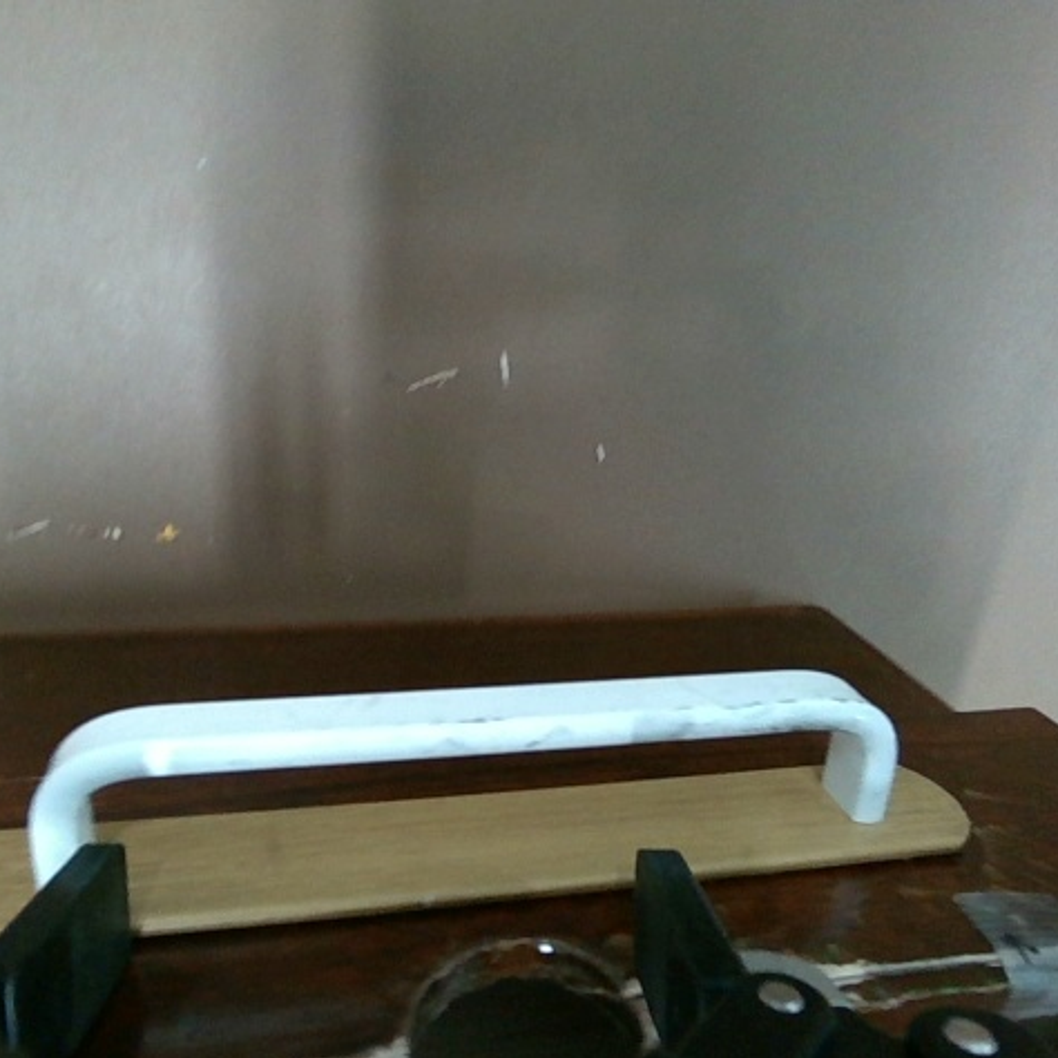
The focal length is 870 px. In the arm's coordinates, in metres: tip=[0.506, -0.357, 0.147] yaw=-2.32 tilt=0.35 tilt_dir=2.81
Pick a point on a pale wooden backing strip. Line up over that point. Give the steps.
Pale wooden backing strip: at (451, 849)
Spot straight below the gripper: (379, 860)
Error right in the picture ≈ 0.015 m
Error up in the picture ≈ -0.003 m
Picture right, in the arm's axes = (cos(yaw), sin(yaw)) = (cos(-2.32), sin(-2.32)) = (-0.681, -0.732)
Picture up, in the arm's axes = (-sin(yaw), cos(yaw)) = (0.732, -0.681)
Move = error right × picture right + error up × picture up = 0.015 × (-0.681, -0.732) + (-0.003) × (0.732, -0.681) = (-0.012, -0.009) m
Goal = tip + move = (0.506, -0.357) + (-0.012, -0.009) = (0.494, -0.366) m
Distance to move = √((-0.012)² + (-0.009)²) = 0.015 m
Lined up before moving (within 0.02 m)? 0.015 < 0.02, so yes
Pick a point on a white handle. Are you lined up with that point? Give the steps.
White handle: at (451, 739)
Spot straight below the gripper: (379, 860)
Error right in the picture ≈ 0.015 m
Error up in the picture ≈ 0.030 m
Picture right, in the arm's axes = (cos(yaw), sin(yaw)) = (cos(-2.32), sin(-2.32)) = (-0.681, -0.732)
Picture up, in the arm's axes = (-sin(yaw), cos(yaw)) = (0.732, -0.681)
Move = error right × picture right + error up × picture up = 0.015 × (-0.681, -0.732) + 0.030 × (0.732, -0.681) = (0.012, -0.031) m
Goal = tip + move = (0.506, -0.357) + (0.012, -0.031) = (0.518, -0.388) m
Distance to move = √(0.012² + (-0.031)²) = 0.033 m
Lined up (within 0.02 m)? 0.033 ≥ 0.02, so no
